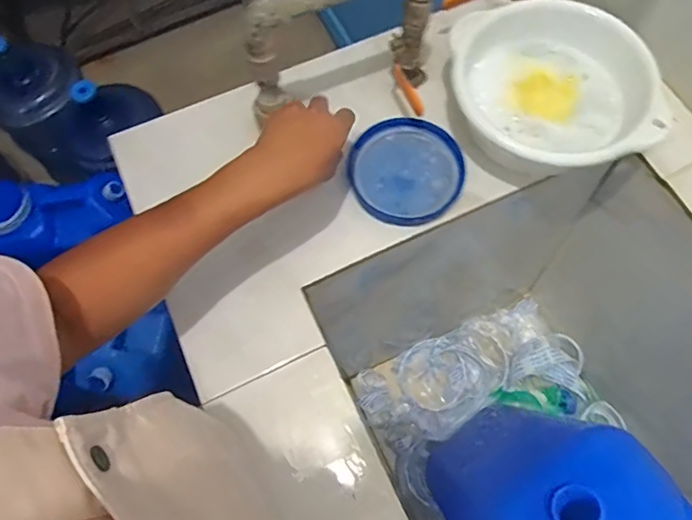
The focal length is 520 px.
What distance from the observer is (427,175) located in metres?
0.582

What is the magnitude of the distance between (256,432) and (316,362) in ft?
0.281

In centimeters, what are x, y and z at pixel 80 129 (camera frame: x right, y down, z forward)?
(-67.8, -33.3, 132.4)

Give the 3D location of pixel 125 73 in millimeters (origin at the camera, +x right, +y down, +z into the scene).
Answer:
(-759, -641, 1788)

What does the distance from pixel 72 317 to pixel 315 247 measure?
0.813ft

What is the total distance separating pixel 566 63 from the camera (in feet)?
1.879

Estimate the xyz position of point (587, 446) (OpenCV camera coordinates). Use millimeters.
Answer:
(197, 152, 424)

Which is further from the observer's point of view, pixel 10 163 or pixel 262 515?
pixel 10 163

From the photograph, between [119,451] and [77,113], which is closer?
[119,451]

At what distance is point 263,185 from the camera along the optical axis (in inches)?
16.43

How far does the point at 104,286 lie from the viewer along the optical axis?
1.255 feet

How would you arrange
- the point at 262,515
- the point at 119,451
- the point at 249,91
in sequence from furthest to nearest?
the point at 249,91 > the point at 262,515 > the point at 119,451

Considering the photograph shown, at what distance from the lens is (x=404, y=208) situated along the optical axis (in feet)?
1.864

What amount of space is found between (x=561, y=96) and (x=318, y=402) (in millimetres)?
418

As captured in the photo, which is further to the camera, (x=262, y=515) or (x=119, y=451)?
(x=262, y=515)

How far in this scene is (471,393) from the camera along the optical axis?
0.870m

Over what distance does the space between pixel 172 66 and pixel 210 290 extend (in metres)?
1.553

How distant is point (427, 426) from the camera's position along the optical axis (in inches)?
33.14

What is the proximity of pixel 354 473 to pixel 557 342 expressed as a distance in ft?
1.773

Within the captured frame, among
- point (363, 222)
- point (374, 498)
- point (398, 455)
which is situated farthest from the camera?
point (398, 455)

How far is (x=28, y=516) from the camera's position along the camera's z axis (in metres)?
0.199

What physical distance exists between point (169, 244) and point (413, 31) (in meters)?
0.351

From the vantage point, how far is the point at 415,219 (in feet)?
1.786
